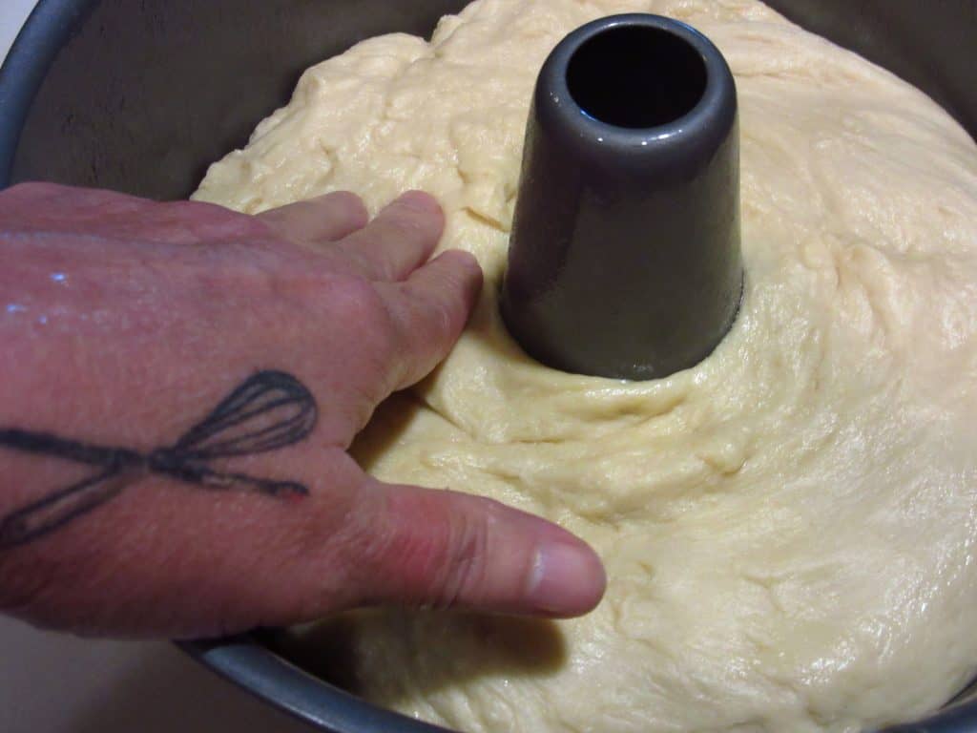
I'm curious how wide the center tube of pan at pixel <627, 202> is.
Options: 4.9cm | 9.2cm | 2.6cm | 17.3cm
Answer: 4.9cm
